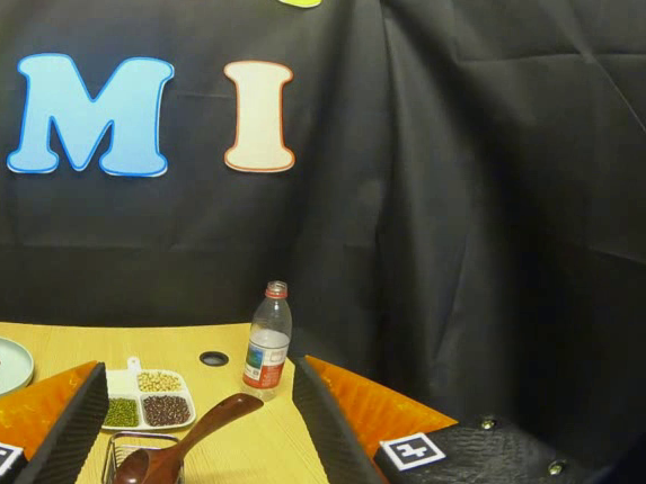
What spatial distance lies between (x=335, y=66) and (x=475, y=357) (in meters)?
0.83

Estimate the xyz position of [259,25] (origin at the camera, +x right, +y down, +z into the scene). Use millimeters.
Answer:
(-106, -581, 708)

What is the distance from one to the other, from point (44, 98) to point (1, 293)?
48.6 cm

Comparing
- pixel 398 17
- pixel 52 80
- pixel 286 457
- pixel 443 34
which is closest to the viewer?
pixel 286 457

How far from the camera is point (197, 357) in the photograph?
23.47 inches

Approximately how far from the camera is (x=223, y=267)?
0.77 meters

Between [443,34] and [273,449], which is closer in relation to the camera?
[273,449]

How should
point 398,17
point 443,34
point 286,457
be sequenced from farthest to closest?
1. point 398,17
2. point 443,34
3. point 286,457

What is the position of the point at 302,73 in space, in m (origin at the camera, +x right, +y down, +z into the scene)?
(-0.022, -0.454, 0.786)

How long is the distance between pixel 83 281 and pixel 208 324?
30.3cm

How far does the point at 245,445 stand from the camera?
398mm

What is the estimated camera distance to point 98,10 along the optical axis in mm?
506

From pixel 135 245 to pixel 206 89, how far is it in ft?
1.35

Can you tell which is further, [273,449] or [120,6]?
[120,6]

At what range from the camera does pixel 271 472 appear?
1.168ft

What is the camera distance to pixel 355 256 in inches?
33.90

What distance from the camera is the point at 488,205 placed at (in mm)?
717

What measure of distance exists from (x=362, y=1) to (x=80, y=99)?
32.20 inches

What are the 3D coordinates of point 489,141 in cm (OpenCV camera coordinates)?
(38.3, -22.6, 70.3)

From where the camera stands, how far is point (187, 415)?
42.1cm

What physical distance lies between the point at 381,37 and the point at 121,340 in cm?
104.6

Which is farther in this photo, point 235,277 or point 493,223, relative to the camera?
point 235,277

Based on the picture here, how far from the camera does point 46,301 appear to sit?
0.58 metres
